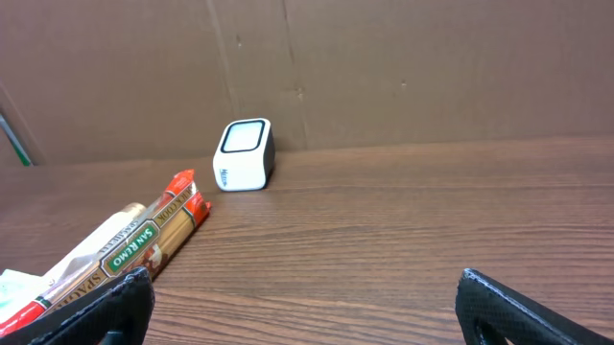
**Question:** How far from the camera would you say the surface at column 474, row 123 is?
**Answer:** 55.8 cm

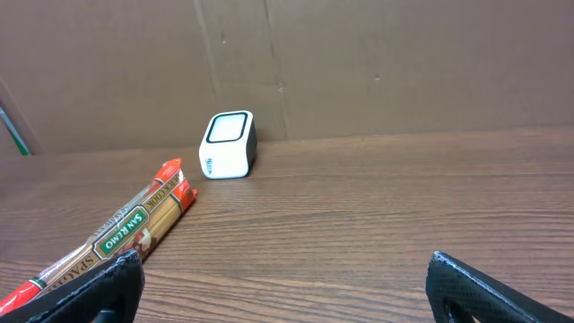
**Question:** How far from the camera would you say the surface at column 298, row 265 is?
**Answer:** 32.6 cm

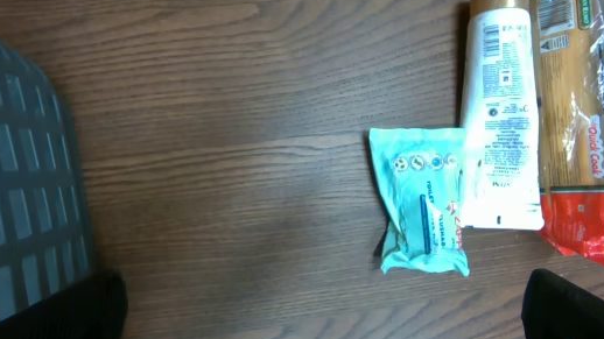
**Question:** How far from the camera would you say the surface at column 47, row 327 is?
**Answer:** 7.4 cm

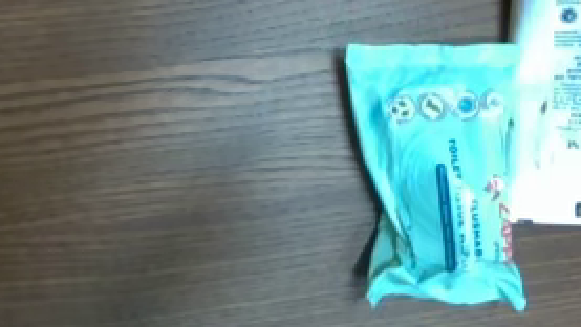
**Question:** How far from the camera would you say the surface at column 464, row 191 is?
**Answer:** 32.6 cm

